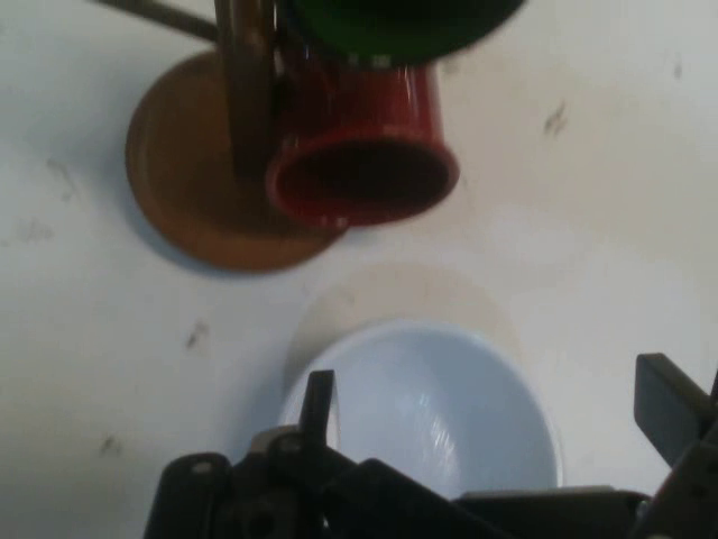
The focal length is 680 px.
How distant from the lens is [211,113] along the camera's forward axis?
1.335ft

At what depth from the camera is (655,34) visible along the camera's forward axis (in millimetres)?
489

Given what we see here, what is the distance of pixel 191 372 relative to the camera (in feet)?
1.228

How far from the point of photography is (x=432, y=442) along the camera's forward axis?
382mm

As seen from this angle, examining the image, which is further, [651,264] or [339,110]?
[651,264]

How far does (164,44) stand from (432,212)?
7.85 inches

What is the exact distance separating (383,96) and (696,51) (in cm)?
30.3

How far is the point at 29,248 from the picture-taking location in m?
0.380

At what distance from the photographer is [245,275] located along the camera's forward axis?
39.4cm

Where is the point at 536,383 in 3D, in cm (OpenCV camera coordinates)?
(10.4, 6.8, 40.3)

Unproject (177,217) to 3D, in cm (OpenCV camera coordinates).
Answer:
(-10.4, -2.9, 38.7)

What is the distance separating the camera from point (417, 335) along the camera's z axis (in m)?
0.391

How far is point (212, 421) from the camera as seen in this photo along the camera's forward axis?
36.9 cm

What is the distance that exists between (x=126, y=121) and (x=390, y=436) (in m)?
0.244

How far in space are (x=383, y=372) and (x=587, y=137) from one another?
215mm

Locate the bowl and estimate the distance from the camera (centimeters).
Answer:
[438, 405], 38.5 centimeters

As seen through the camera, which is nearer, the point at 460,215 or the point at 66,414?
the point at 66,414

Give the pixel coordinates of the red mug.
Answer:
(364, 147)

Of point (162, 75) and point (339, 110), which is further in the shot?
point (162, 75)
